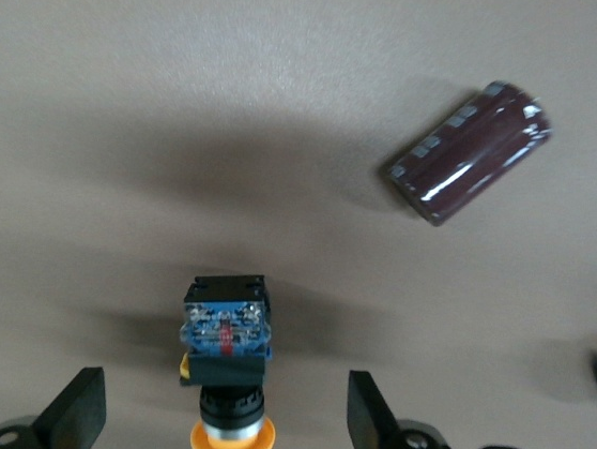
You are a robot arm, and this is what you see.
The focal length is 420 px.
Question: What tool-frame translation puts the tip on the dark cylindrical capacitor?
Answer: 0.087 metres right; 0.088 metres up; 0.006 metres back

